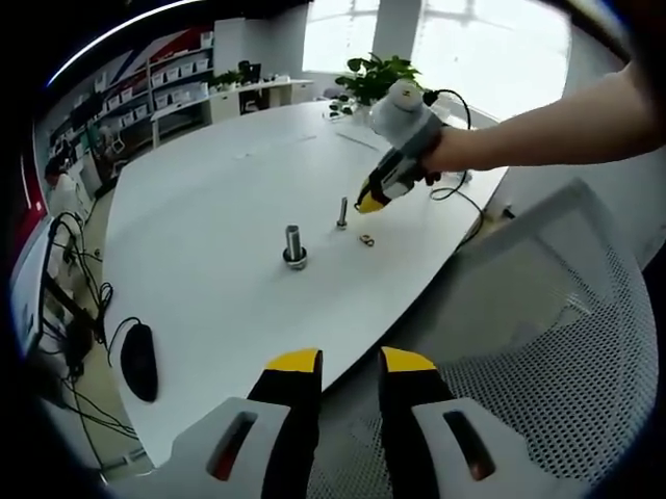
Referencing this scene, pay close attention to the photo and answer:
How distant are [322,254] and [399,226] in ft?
0.53

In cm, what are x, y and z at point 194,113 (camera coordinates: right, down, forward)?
(-343.2, -312.4, 329.7)

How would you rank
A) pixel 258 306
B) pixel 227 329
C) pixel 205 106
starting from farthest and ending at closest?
pixel 205 106, pixel 258 306, pixel 227 329

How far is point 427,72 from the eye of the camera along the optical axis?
74.74 inches

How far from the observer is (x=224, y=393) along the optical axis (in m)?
0.19

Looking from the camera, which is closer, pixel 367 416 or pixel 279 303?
pixel 367 416

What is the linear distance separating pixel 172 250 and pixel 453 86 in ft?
9.71

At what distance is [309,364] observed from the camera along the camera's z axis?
88 mm

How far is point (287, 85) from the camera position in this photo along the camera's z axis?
263.6cm

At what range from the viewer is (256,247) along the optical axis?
0.34 meters

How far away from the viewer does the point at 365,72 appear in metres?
0.80

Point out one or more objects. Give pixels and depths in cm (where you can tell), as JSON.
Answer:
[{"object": "large threaded stud", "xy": [295, 247], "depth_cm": 29.0}, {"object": "smaller stud", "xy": [342, 213], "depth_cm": 36.2}, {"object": "grey mesh chair", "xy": [562, 344]}, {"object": "black mouse", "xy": [137, 361]}, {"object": "potted plant", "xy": [374, 78], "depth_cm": 75.8}, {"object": "small washer", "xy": [367, 240], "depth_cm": 36.7}]

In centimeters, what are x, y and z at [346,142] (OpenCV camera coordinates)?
(-0.3, -36.6, 67.0)

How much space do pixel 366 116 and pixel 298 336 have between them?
979 mm

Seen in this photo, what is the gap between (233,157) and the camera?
553mm

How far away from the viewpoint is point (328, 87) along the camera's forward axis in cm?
304.7

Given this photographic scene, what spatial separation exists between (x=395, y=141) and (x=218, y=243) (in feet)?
1.04

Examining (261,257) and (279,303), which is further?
(261,257)
